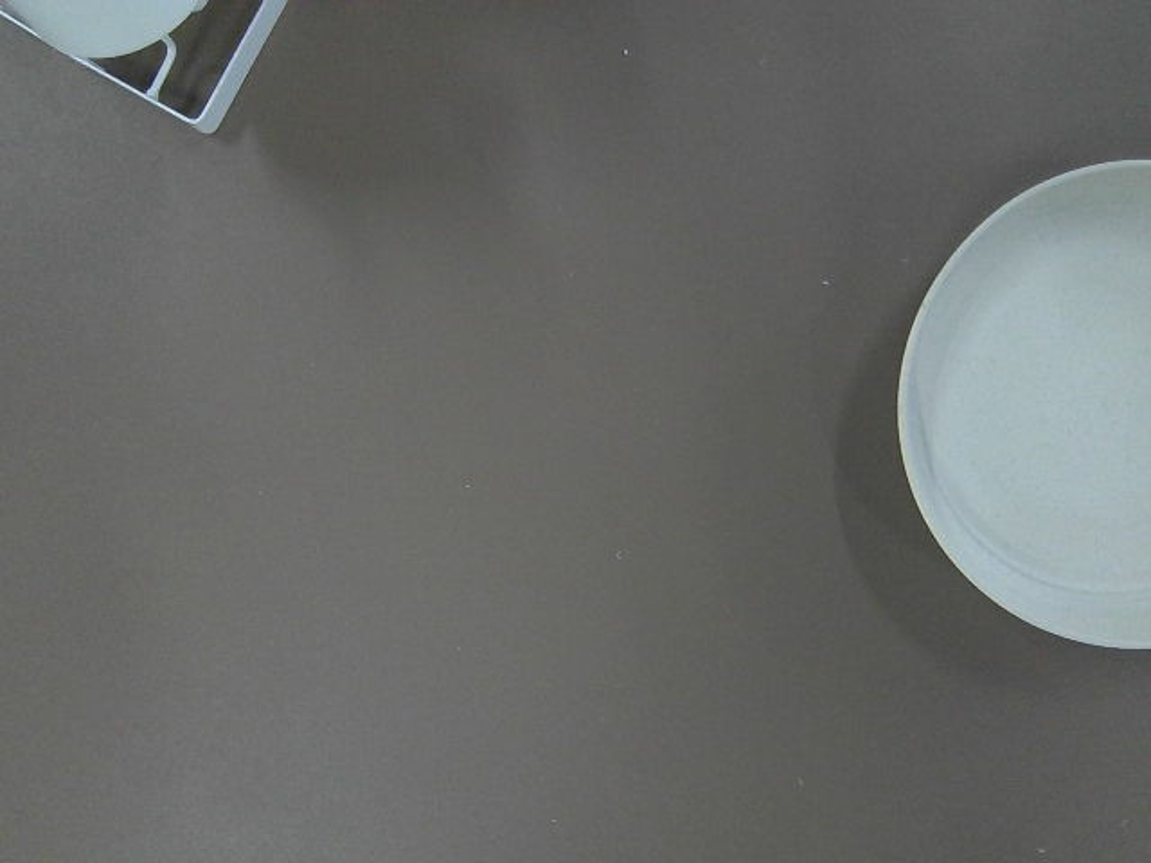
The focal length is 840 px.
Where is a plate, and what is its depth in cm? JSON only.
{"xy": [1026, 378], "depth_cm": 36.1}
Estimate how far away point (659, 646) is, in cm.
37.0
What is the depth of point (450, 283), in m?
0.37
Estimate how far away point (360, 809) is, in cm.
37.3
